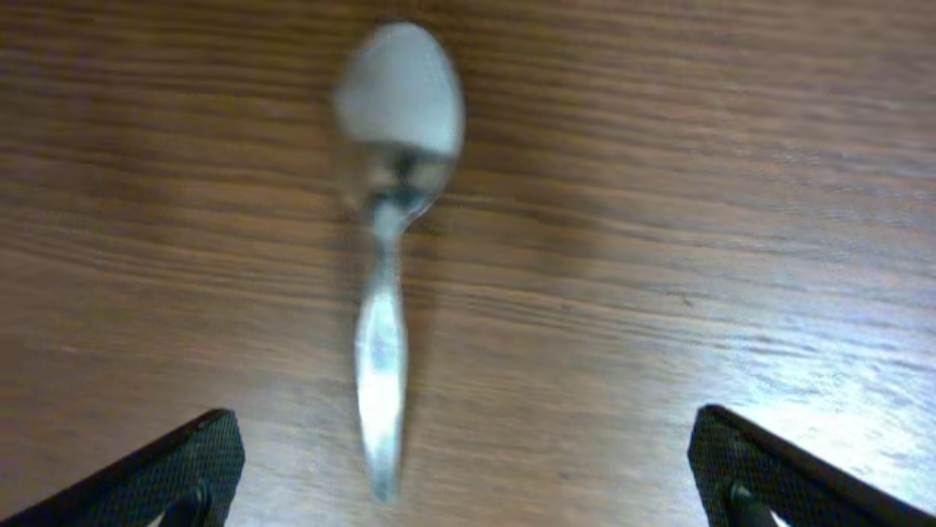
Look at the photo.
(1) I'm trying to aim at the metal spoon — tell me the sideways and up/down shift. (Unit: inches)
Solution: 0.6 in left; 2.4 in up
(2) Looking at this photo, what's the depth of the metal spoon (inches)?
Solution: 4.1 in
